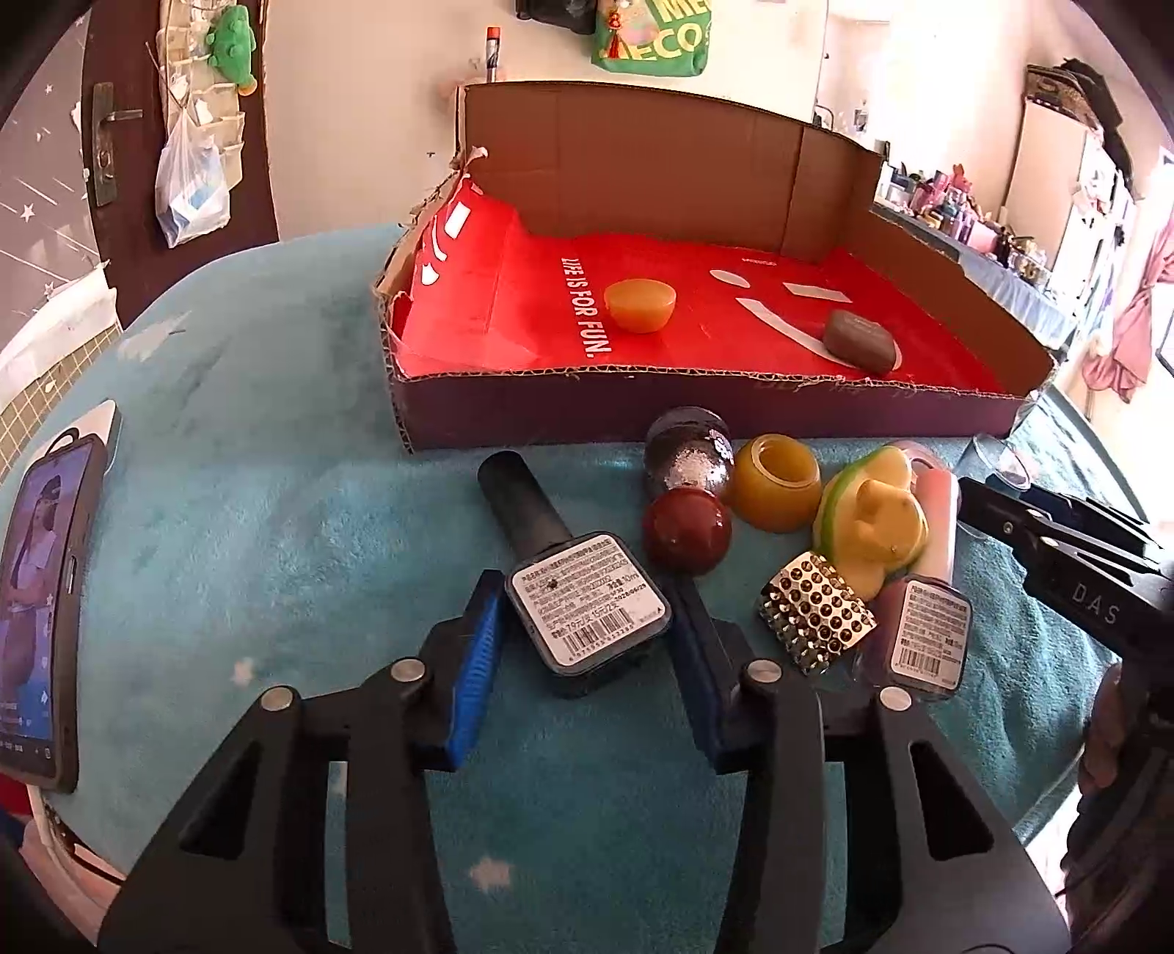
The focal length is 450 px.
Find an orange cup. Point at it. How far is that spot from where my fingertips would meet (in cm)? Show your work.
Where the fingertips would meet: at (581, 586), depth ≈ 13.1 cm
Orange cup: at (640, 304), depth ≈ 21.4 cm
Ahead = object depth − fingertip depth = 21.4 − 13.1 = 8.3 cm
Right of the fingertips ≈ 2.9 cm
Down from the fingertips ≈ -11.6 cm
Distance = √(ahead² + right² + down²) = √(8.3² + 2.9² + (-11.6)²) = 14.6 cm
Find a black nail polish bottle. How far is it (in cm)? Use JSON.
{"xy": [579, 587], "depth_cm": 10.5}
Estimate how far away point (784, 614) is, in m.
0.108
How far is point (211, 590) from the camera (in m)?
0.108
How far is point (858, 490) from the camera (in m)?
0.109
